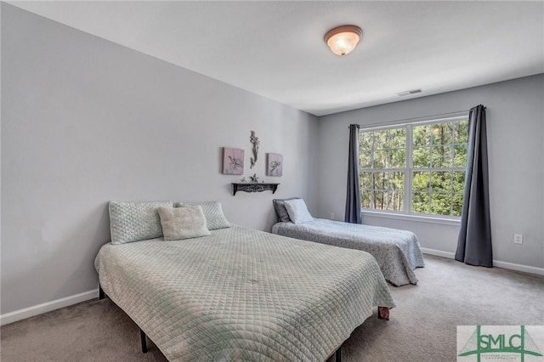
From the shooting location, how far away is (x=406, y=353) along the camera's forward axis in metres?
1.61

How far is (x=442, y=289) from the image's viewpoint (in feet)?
8.35

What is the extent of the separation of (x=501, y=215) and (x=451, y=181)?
70 centimetres

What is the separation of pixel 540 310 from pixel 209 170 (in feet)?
11.4

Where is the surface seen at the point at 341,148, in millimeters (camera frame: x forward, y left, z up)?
(4641, -1291, 610)

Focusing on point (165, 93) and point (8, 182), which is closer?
point (8, 182)

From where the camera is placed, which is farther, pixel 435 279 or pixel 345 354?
pixel 435 279

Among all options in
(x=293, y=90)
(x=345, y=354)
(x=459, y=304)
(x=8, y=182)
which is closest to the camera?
(x=345, y=354)

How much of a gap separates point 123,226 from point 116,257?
16.5 inches

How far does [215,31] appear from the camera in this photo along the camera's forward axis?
214 cm

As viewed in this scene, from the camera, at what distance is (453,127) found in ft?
12.0

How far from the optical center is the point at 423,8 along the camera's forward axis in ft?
6.07

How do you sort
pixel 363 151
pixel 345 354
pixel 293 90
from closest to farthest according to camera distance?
pixel 345 354, pixel 293 90, pixel 363 151

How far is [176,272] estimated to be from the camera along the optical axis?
1.55 meters

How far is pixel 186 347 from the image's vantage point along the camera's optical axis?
1.08m

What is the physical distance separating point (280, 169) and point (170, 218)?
6.87 ft

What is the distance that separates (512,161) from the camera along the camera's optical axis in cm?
313

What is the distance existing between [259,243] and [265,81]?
2.07 m

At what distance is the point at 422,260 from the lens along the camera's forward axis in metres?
3.17

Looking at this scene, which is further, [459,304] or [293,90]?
[293,90]

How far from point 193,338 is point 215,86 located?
2837mm

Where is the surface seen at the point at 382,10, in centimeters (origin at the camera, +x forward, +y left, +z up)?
(187, -83, 128)

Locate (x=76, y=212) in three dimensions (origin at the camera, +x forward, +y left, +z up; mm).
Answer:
(2180, 1708, -279)
